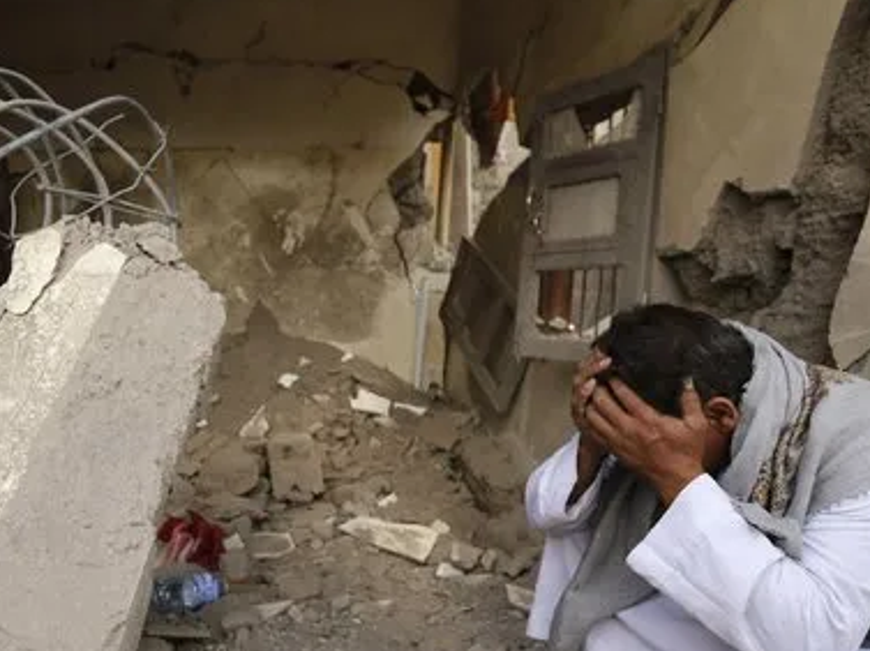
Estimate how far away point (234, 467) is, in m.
4.00
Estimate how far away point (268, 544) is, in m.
3.28
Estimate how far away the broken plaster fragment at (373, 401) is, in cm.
503.5
